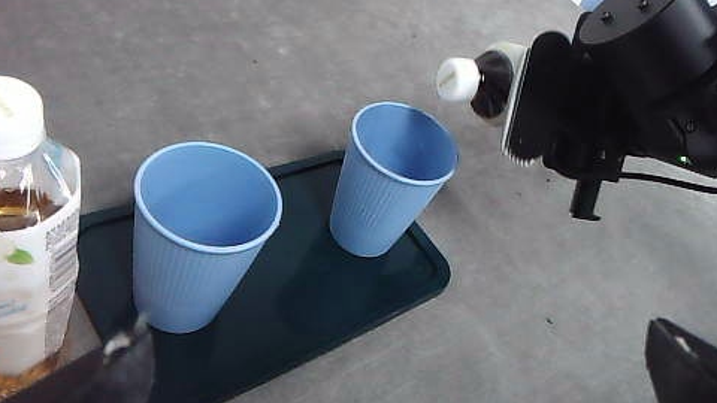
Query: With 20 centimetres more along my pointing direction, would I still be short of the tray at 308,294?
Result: Yes
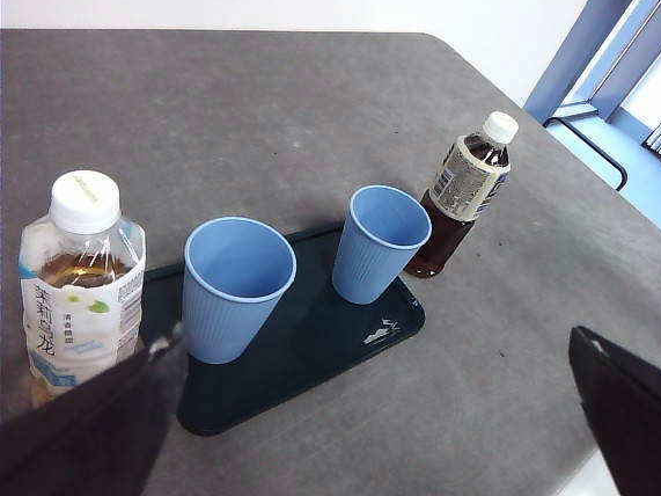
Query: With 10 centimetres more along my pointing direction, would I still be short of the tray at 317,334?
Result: Yes
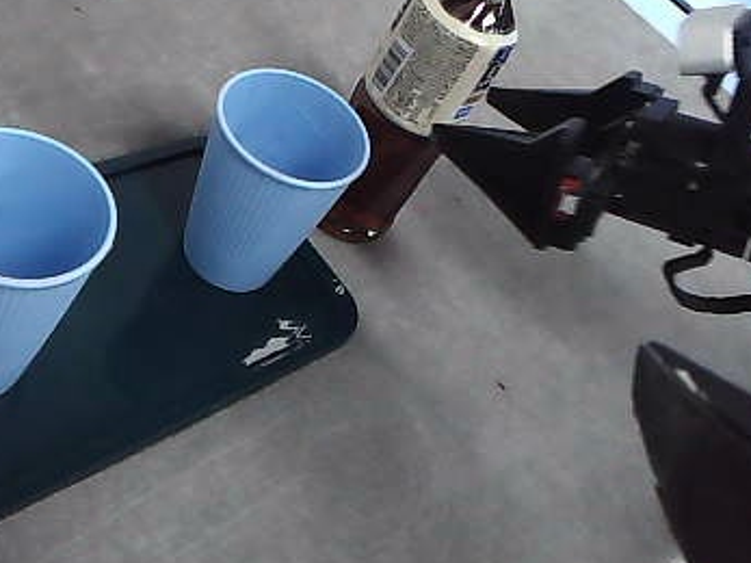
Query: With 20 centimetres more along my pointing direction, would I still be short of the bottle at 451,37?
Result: Yes
